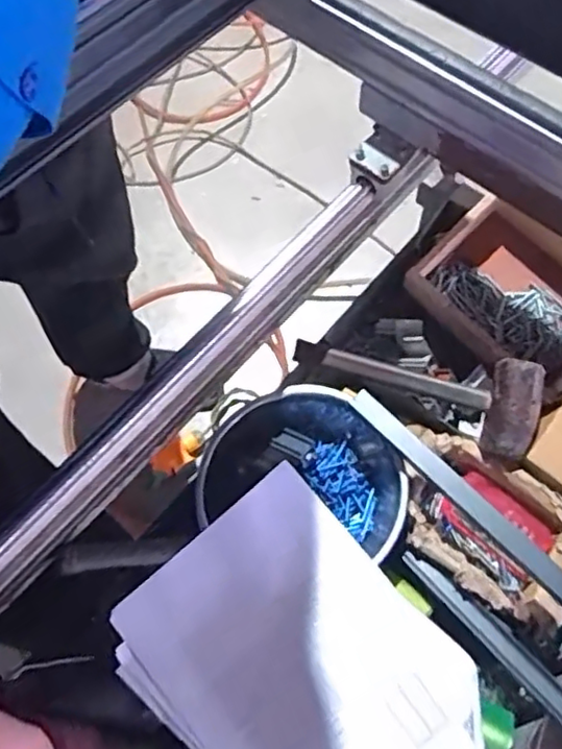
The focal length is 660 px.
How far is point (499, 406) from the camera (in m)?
0.701
